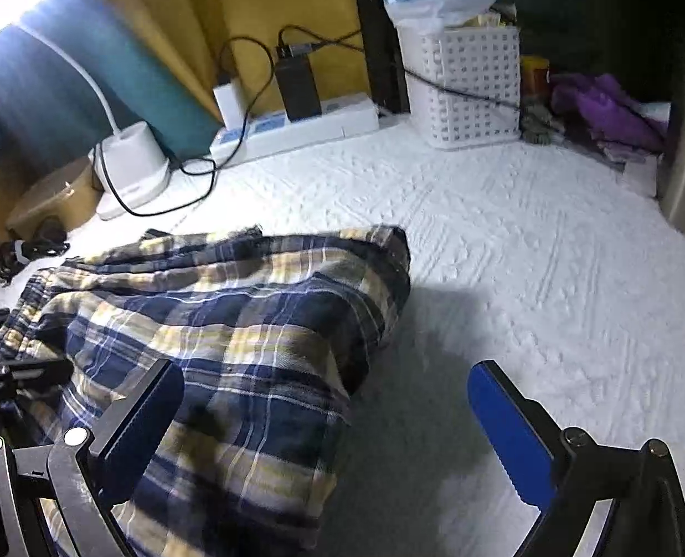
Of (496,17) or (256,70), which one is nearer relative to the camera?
(496,17)

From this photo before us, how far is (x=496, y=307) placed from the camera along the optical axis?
175 millimetres

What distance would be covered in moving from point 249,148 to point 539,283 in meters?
0.304

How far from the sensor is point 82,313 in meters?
0.153

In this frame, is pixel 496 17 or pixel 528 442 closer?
pixel 528 442

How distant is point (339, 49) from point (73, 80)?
32.8 centimetres

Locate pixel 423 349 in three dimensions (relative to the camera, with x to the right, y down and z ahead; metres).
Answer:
(0.041, 0.036, 0.168)

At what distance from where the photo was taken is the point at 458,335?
170 millimetres

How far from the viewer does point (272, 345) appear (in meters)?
0.111

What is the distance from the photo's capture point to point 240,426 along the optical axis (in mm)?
98

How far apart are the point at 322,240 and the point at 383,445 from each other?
9.6 centimetres

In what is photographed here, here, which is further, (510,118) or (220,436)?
(510,118)

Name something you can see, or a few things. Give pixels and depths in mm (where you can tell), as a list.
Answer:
- white basket (462, 86): 241 mm
- power strip (296, 125): 331 mm
- bright lamp (5, 6)

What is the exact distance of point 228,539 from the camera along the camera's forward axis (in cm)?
7.8

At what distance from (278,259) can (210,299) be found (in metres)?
0.035

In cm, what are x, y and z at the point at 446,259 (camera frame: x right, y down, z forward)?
(6.5, -1.2, 20.5)

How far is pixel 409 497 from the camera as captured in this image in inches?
4.79

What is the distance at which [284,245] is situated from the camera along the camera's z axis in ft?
0.500
